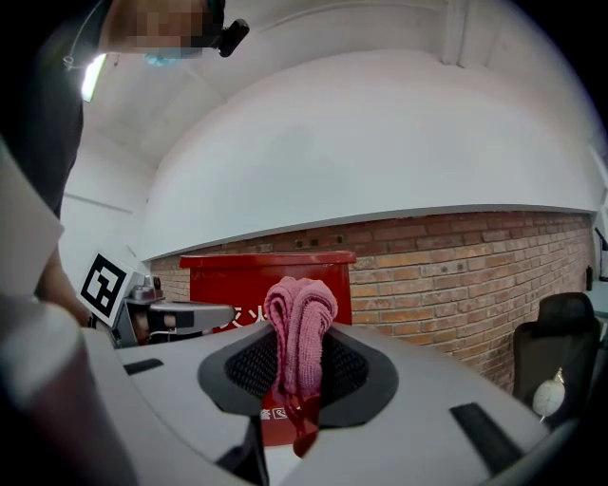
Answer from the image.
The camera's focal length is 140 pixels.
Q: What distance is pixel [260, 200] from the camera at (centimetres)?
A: 65.1 centimeters
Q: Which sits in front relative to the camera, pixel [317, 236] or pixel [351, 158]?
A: pixel [351, 158]
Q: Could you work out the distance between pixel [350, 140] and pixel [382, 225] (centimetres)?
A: 40.2 centimeters
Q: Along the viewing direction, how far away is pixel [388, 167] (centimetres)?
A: 45.9 centimeters
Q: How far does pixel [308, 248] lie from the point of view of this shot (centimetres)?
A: 68.7 centimeters
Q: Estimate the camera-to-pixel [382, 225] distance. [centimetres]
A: 57.7 centimeters
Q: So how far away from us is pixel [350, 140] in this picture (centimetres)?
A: 52.5 centimeters
